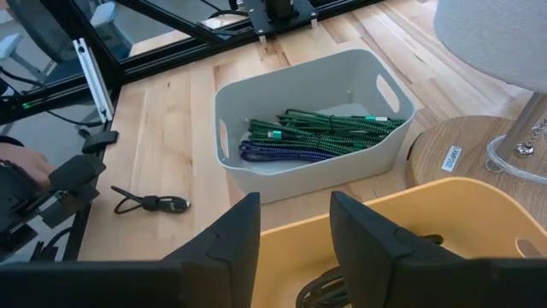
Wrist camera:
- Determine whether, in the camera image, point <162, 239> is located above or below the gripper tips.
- Below
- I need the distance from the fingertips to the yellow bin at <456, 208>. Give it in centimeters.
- 17.6 centimeters
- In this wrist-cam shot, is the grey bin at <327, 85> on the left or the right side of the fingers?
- Right
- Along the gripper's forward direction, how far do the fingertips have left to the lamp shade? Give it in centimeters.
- 5.5 centimeters
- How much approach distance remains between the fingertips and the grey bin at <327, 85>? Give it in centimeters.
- 27.4 centimeters
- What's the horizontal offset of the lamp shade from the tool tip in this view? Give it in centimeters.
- Right by 9.9 centimeters
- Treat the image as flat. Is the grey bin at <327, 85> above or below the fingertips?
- Above
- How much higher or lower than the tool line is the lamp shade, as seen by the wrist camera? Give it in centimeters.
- Up by 6.6 centimeters
